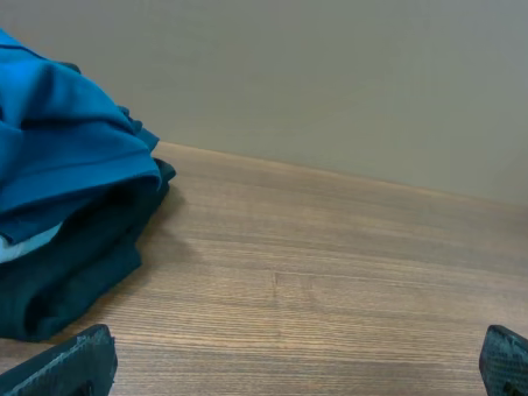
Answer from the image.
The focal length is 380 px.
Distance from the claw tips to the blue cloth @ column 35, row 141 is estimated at 24.5 centimeters.
